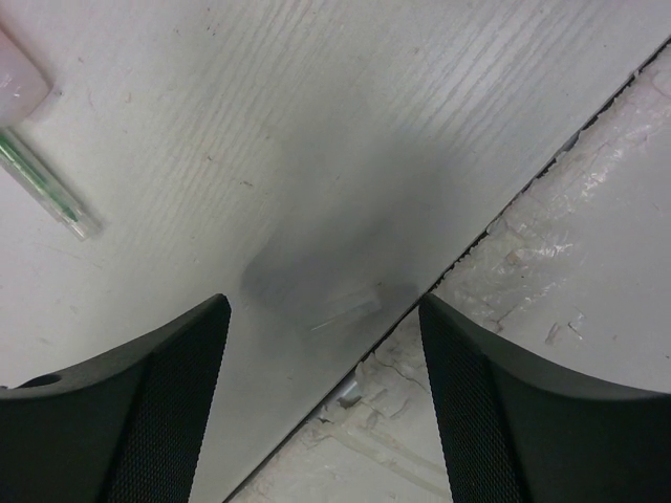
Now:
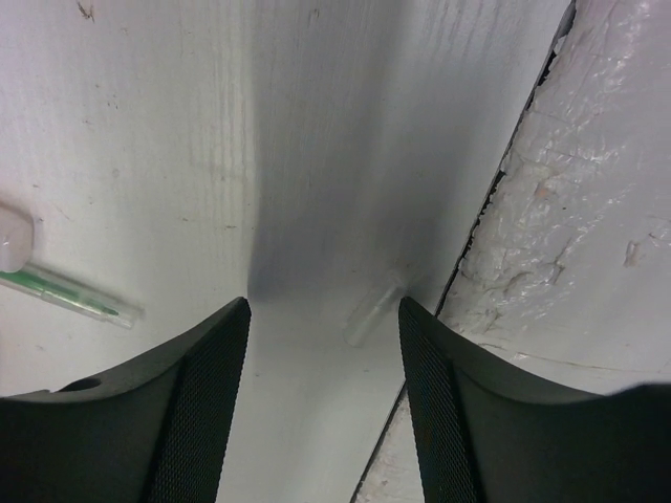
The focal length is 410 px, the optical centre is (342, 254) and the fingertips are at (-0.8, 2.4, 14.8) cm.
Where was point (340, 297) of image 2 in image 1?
[308, 293]
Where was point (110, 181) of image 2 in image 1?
[161, 91]
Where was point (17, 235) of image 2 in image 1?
[30, 93]
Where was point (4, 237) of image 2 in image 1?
[18, 88]
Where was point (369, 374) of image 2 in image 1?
[291, 382]
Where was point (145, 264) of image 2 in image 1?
[139, 182]
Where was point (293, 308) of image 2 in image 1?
[259, 287]
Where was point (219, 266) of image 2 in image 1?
[213, 216]
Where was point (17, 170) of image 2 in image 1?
[74, 37]
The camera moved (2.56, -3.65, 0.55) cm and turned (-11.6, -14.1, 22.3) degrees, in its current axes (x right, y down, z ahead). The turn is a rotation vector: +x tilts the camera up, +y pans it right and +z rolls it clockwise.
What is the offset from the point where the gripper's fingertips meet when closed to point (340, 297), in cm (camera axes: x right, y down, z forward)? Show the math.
Match in image 1: (308, 293)
Lens distortion: small
Without the rotation = (308, 293) rotated by (11.6, 14.1, -22.3) degrees = (409, 202)
Disparity in y = 202 - 297 = -95 px
Pixels from centre = 202 - 254 = -52 px
Depth = (focal length * move down - pixels from centre * move ahead) / disparity = (410 * (-3.65) - (-52) * 0.55) / (-95) = (-1496.5 - (-28.6)) / (-95) = -1467.9 / (-95) = 15.5 cm
Right of the camera = (x - centre x) * depth / focal length = (340 - 342) * 15.5 / 410 = -0.1 cm
Down from the camera = (y - centre y) * depth / focal length = (297 - 254) * 15.5 / 410 = 1.6 cm
Offset = (right, down, depth) - fingertips = (-0.1, 1.6, 15.5) - (-0.8, 2.4, 14.8) = (0.7, -0.8, 0.7) cm
Would closing now pinch that exact spot? maybe
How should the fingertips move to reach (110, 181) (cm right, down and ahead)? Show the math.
Match in image 1: (161, 91)
Lens distortion: small
Without the rotation = (161, 91) rotated by (11.6, 14.1, -22.3) degrees = (198, 73)
Disparity in y = 73 - 181 = -108 px
Pixels from centre = 73 - 254 = -181 px
Depth = (focal length * move down - pixels from centre * move ahead) / disparity = (410 * (-3.65) - (-181) * 0.55) / (-108) = (-1496.5 - (-99.55)) / (-108) = -1396.95 / (-108) = 12.9 cm
Right of the camera = (x - centre x) * depth / focal length = (110 - 342) * 12.9 / 410 = -7.3 cm
Down from the camera = (y - centre y) * depth / focal length = (181 - 254) * 12.9 / 410 = -2.3 cm
Offset = (right, down, depth) - fingertips = (-7.3, -2.3, 12.9) - (-0.8, 2.4, 14.8) = (-6.5, -4.7, -1.9) cm
Would closing now pinch that exact spot? no
